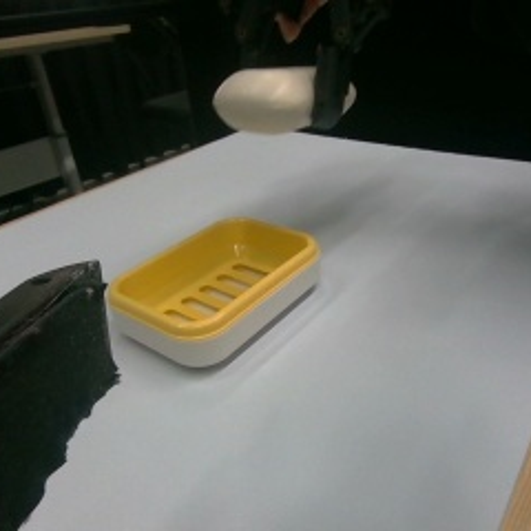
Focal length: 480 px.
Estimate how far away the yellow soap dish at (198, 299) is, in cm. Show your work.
True span: about 13.5 cm
Edge pixels: (135, 337), (313, 239)
Apparent span = sqrt((313 - 135)^2 + (337 - 239)^2) = 203 px
Depth = focal length * true span / apparent span = 480 * 13.5 / 203 = 31.9 cm
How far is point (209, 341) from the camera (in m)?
0.270
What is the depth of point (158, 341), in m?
0.281
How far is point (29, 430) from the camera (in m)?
0.068
